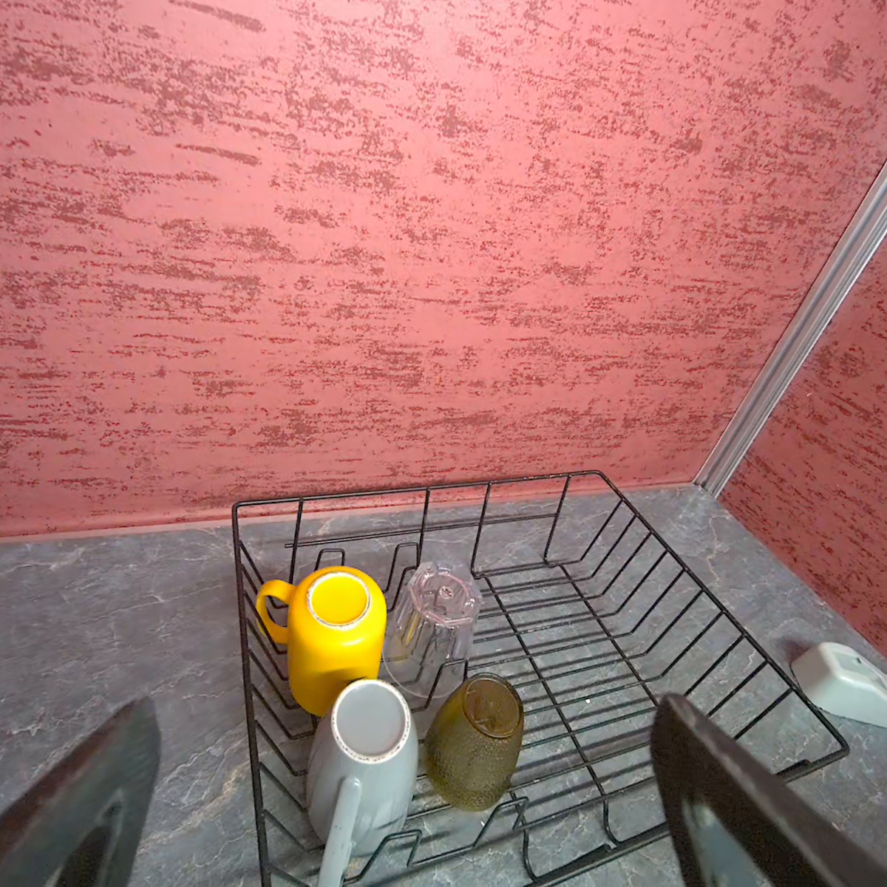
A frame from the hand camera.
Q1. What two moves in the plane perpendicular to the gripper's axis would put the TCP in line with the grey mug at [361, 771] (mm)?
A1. Move 26 mm to the left and 218 mm down.

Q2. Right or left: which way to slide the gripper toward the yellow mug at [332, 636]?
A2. Left for the yellow mug at [332, 636].

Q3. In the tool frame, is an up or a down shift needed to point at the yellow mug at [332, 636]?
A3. Move the gripper down.

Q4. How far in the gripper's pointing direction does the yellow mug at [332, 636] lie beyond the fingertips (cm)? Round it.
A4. Approx. 21 cm.

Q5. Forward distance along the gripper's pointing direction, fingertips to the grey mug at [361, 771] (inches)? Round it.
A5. 5 in along the approach axis.

